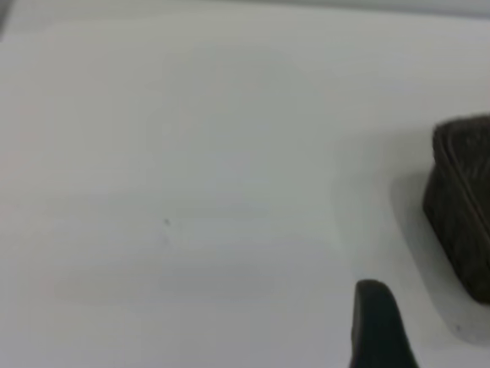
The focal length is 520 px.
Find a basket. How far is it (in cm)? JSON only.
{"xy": [477, 212], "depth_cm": 44.7}
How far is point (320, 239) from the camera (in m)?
0.523
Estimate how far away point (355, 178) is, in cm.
57.4
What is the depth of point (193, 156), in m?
0.564
